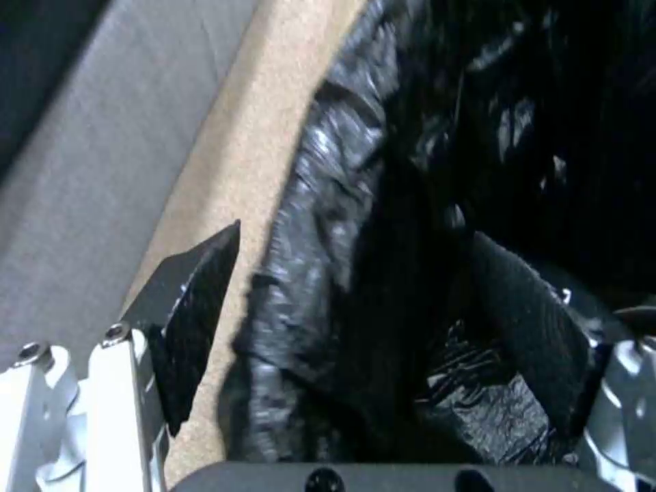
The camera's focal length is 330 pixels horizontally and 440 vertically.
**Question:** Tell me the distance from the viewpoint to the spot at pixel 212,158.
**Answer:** about 19.2 in

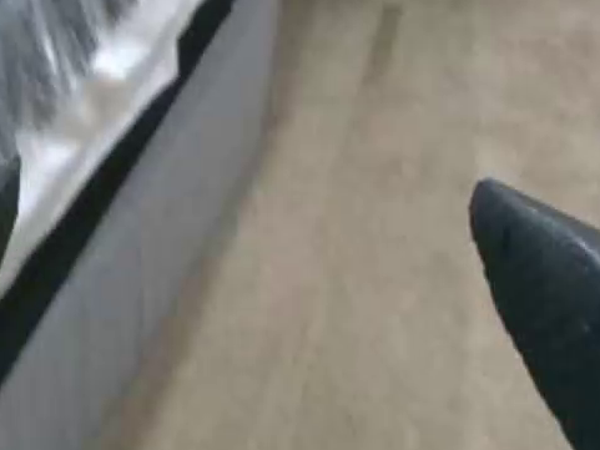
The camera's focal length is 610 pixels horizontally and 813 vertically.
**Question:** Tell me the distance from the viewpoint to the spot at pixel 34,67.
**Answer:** about 13.6 in

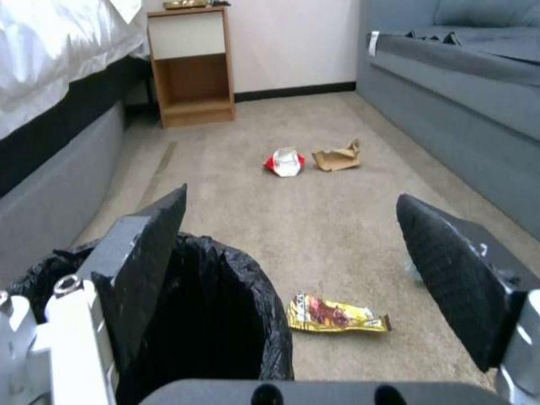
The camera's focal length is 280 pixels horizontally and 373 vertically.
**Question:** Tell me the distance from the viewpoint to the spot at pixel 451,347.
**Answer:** about 19.5 in

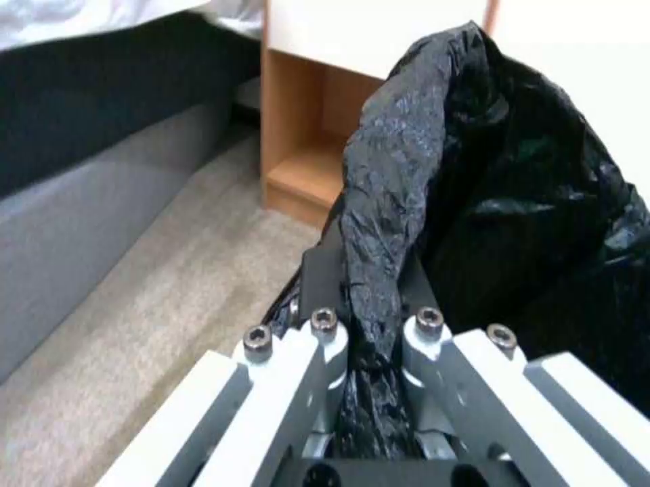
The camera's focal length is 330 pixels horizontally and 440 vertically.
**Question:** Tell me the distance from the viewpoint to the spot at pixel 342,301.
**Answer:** about 3.9 in

